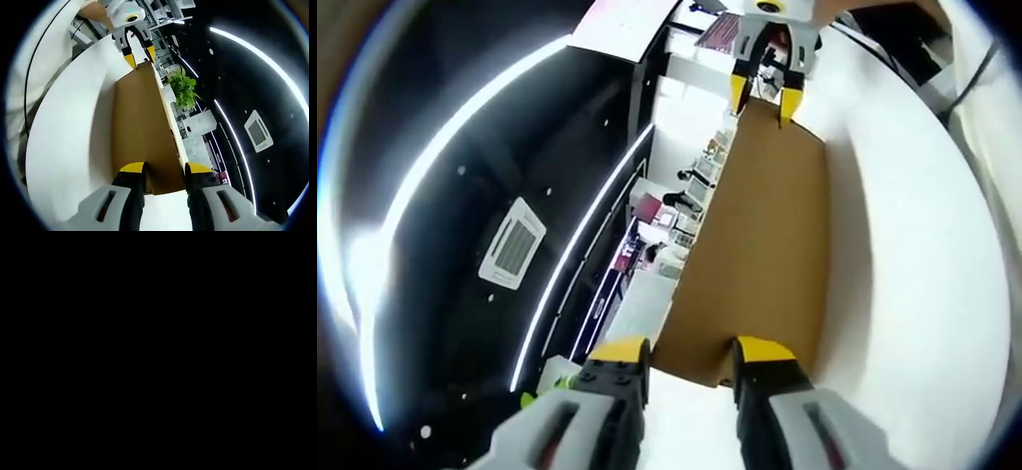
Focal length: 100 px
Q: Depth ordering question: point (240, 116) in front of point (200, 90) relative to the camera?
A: Yep.
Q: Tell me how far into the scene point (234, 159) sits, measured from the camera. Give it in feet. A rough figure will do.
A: 12
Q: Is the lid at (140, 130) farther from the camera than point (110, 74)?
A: Nope.
